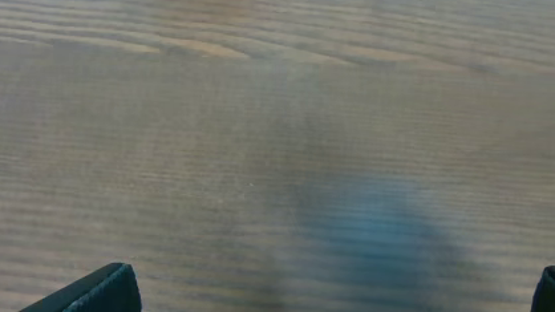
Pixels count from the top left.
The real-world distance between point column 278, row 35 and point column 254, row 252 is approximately 6.8in.
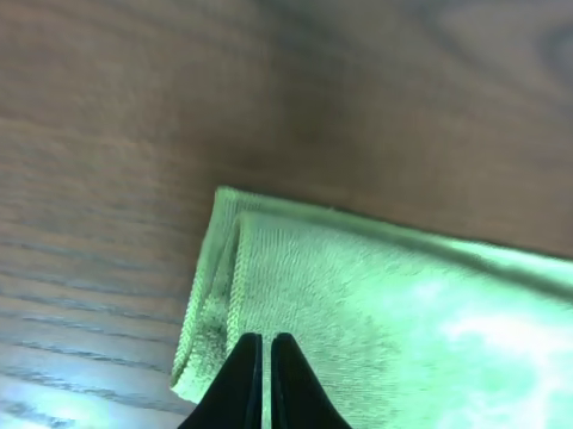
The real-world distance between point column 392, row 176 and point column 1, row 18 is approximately 8.3in.
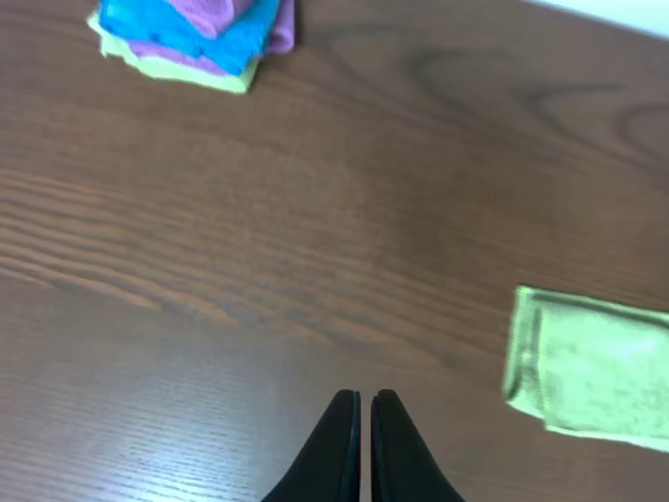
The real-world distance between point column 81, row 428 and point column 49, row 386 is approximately 1.5in.
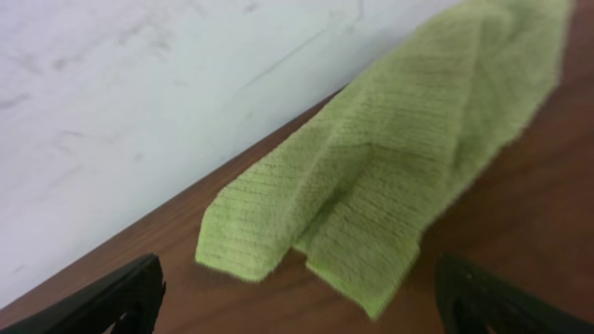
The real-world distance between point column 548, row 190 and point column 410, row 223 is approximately 3.2in.
